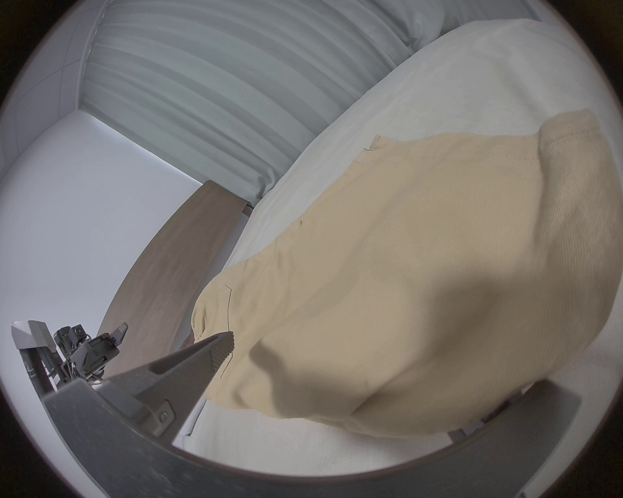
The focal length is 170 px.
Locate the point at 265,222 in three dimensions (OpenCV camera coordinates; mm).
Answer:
(-156, -95, 569)

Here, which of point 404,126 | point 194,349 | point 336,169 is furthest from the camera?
point 336,169

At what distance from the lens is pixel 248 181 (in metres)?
1.165

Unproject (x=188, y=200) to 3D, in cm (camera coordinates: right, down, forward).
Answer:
(-87.8, -35.7, 101.7)

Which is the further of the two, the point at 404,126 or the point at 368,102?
the point at 368,102

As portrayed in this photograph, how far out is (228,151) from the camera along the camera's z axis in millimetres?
1008

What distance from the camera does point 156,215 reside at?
0.876 meters

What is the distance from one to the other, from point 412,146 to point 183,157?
1504mm

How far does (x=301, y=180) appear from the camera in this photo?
481 mm

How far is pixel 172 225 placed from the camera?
885 mm

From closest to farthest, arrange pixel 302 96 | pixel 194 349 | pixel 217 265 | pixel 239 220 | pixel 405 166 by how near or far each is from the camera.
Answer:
pixel 194 349, pixel 405 166, pixel 302 96, pixel 217 265, pixel 239 220

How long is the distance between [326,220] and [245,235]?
773 millimetres

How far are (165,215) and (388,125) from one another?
4.351 ft

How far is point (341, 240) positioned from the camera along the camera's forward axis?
136 millimetres

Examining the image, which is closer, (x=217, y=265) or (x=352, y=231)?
(x=352, y=231)

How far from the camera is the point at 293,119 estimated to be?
33.45 inches

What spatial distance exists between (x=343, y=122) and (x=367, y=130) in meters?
0.371

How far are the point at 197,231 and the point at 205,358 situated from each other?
3.815 feet

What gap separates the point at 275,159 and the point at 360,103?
69.6 centimetres

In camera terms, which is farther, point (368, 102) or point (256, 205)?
point (256, 205)

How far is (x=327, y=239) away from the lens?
15.2cm

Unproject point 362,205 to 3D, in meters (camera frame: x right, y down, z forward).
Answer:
(0.043, -0.037, 0.135)

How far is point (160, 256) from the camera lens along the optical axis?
76.8 centimetres
